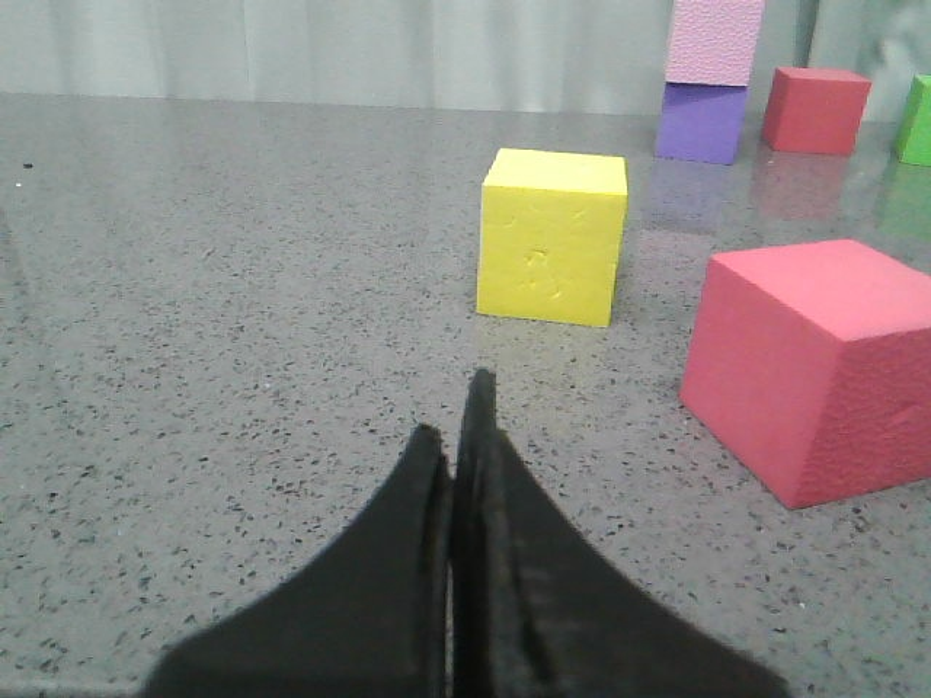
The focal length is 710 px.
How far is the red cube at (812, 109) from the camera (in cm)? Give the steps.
True span ~ 7.7 cm
Edges: (767, 105), (862, 115)
Apparent span = sqrt((862 - 767)**2 + (115 - 105)**2) = 96 px
Depth = focal length * true span / apparent span = 710 * 7.7 / 96 = 56.9 cm
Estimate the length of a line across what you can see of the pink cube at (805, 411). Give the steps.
True span ~ 8.8 cm
Edges: (805, 245), (805, 505)
Apparent span = 505 - 245 = 260 px
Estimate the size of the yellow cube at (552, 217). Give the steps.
True span ~ 8.0 cm
Edges: (545, 318), (558, 153)
Apparent span = sqrt((558 - 545)**2 + (318 - 153)**2) = 166 px
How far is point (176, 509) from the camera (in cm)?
21.0
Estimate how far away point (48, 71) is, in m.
0.718
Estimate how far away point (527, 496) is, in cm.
9.5
